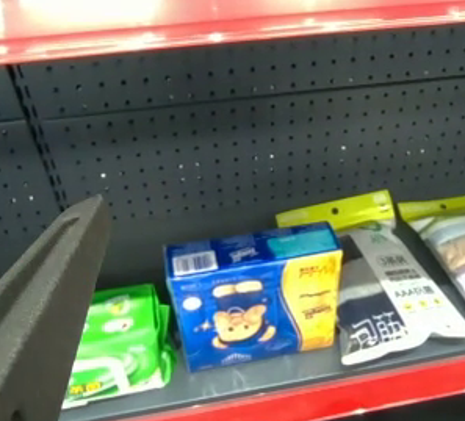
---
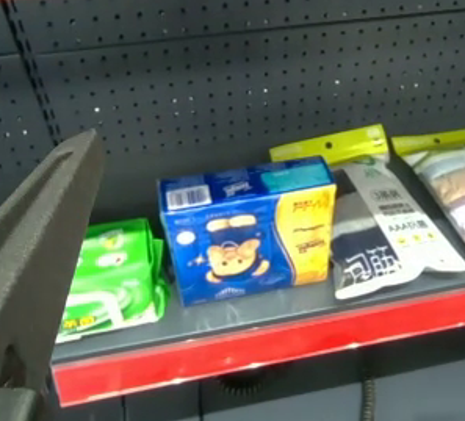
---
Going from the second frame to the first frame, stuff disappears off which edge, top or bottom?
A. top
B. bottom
B. bottom
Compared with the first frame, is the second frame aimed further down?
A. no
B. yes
B. yes
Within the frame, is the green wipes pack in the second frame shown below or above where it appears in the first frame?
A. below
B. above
B. above
